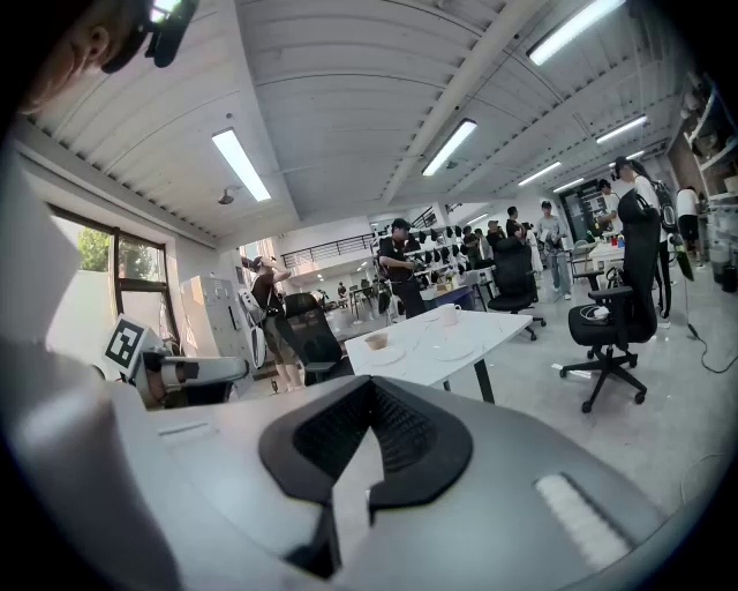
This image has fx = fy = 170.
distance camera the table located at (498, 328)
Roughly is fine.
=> The camera is 0.6 m from the table located at (498, 328).
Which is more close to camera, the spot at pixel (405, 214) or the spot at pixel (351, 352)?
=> It's the spot at pixel (351, 352).
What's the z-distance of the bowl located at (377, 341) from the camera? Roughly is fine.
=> 0.8 m or so.
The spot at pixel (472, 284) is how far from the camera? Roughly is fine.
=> Maybe 2.5 m.
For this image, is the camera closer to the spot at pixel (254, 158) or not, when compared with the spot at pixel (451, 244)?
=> Yes.
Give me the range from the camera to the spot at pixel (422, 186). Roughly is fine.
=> It's 3.6 m away.
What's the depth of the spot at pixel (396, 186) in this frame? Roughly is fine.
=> It's 3.1 m away.
